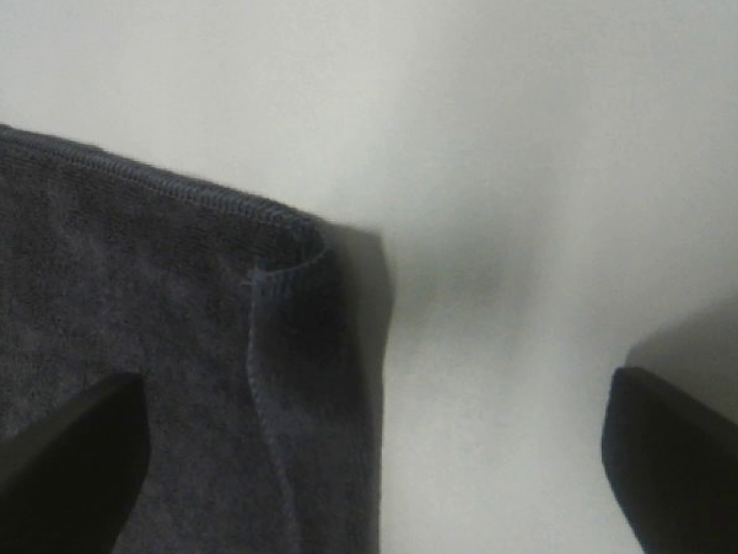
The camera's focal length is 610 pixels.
the spot at pixel column 303, row 473 depth estimate - 15.7 centimetres
range to the spot at pixel column 716, row 27 - 10.1 centimetres
depth at the spot at pixel column 57, row 482 - 9.0 centimetres
the spot at pixel column 586, row 263 z distance from camera - 11.8 centimetres
the spot at pixel column 508, row 534 distance from lens - 13.7 centimetres
measured distance the spot at pixel column 303, row 473 to the spot at pixel column 57, row 482 - 7.5 centimetres
